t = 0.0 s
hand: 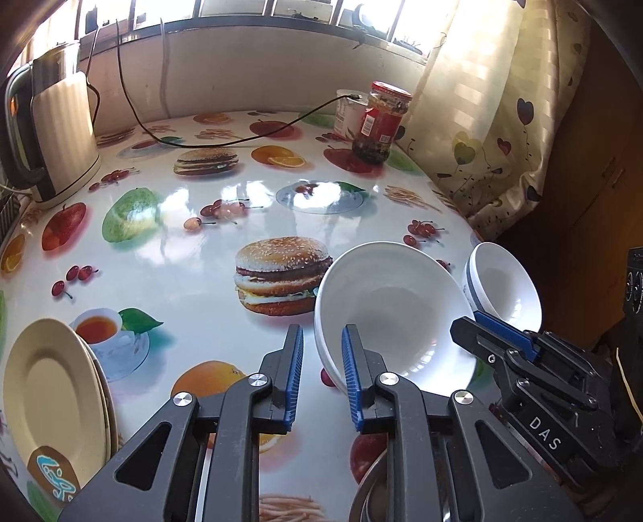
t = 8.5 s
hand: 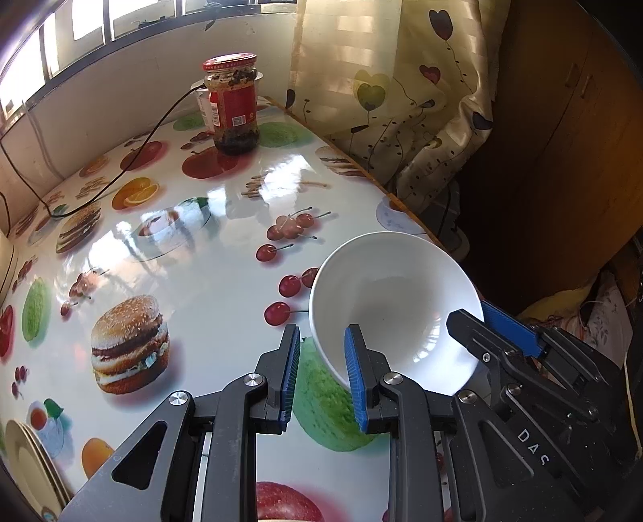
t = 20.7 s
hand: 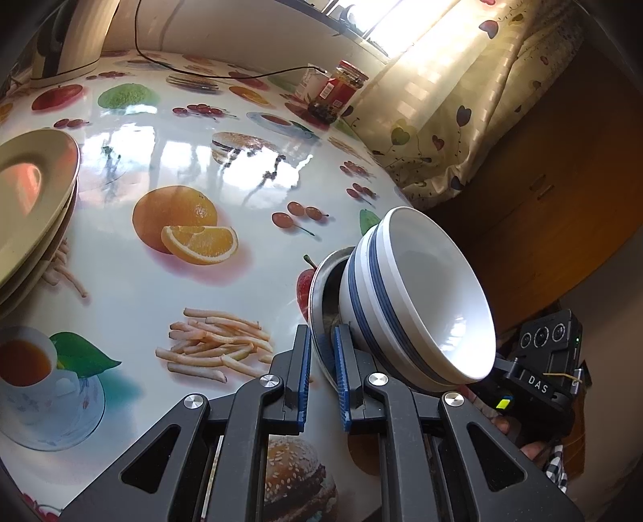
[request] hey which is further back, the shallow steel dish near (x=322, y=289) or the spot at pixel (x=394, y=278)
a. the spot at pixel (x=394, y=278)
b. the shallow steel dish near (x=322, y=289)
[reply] b.
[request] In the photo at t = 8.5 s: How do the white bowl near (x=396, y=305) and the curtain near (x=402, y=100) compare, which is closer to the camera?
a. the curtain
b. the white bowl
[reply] b.
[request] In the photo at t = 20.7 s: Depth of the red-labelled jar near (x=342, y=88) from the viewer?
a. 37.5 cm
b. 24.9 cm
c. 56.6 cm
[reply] a.
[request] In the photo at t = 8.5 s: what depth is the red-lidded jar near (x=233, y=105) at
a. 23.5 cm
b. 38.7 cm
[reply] a.
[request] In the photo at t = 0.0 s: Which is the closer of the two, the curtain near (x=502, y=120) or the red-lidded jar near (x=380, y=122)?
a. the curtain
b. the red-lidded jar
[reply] b.
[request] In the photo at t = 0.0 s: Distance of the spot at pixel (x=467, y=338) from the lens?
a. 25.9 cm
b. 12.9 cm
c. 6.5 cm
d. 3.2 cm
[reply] b.
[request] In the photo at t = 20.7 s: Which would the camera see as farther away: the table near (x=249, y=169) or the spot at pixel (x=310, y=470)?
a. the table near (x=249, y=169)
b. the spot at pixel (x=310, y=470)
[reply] a.
